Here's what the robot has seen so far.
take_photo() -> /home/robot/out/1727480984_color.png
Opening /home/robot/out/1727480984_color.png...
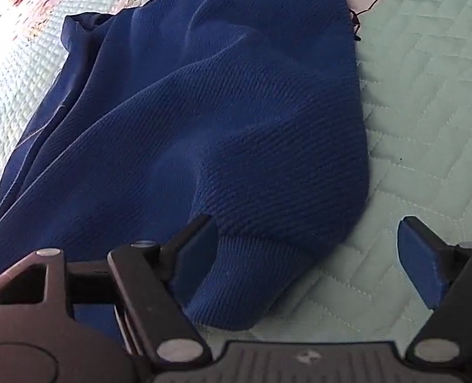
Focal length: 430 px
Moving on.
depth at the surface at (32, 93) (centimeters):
60.0
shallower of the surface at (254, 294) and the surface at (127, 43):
surface at (254, 294)
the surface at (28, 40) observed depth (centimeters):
86.7
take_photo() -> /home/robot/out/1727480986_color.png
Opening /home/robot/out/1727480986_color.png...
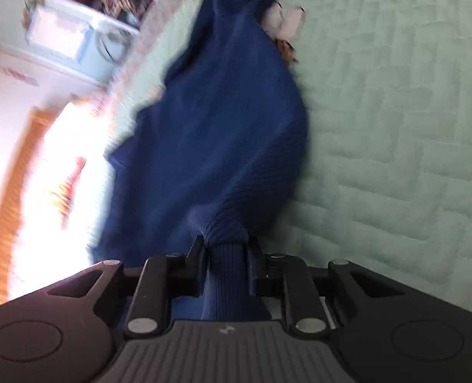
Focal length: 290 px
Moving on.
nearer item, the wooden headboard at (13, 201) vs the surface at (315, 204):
surface at (315, 204)
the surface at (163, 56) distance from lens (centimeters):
60.3
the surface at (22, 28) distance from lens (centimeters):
171.2
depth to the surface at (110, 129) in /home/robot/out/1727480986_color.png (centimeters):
93.5
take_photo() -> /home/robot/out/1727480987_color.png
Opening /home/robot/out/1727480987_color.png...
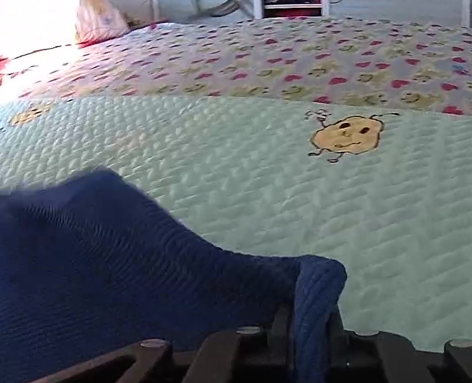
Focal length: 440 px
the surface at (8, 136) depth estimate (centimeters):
63.9
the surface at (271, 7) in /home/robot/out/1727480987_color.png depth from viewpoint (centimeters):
214.3
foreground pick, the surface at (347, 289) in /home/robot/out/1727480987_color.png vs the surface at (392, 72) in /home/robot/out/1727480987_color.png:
surface at (347, 289) in /home/robot/out/1727480987_color.png
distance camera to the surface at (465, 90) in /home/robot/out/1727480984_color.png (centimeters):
18.3
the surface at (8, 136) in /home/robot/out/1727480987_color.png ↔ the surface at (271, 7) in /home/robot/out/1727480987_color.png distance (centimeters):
181.1
